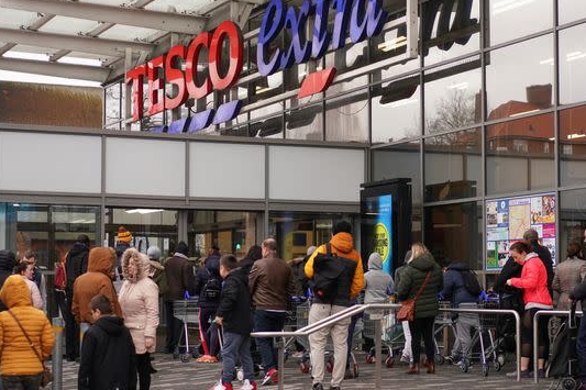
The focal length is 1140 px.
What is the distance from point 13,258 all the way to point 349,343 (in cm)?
406

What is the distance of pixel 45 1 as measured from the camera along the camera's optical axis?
24192 mm

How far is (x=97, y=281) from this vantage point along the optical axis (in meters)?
12.3

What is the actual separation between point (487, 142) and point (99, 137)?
22.3 ft

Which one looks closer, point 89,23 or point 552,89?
point 552,89

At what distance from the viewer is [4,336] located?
9.77 metres

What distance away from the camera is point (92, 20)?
2497 centimetres

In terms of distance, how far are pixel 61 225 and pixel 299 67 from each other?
6356mm

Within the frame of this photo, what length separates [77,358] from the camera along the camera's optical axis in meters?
17.2

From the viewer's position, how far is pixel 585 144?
1588 centimetres

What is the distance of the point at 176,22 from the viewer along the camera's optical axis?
1006 inches

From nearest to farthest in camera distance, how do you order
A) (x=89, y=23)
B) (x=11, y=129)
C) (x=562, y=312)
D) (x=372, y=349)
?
(x=562, y=312)
(x=372, y=349)
(x=11, y=129)
(x=89, y=23)

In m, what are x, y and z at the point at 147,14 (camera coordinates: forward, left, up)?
(25.13, 3.19, 3.97)

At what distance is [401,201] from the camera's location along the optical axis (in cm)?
1871

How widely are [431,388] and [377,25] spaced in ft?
24.6

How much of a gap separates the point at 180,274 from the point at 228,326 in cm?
506

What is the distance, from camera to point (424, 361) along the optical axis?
15.9m

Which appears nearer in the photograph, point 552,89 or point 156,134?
point 552,89

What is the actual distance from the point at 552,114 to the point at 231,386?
6889 millimetres

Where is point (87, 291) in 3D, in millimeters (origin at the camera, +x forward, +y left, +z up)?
(12225, 2194, -1033)

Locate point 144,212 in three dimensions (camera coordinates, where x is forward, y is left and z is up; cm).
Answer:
(2053, 267, -32)

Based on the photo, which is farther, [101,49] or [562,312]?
[101,49]

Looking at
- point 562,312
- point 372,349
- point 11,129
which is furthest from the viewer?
point 11,129
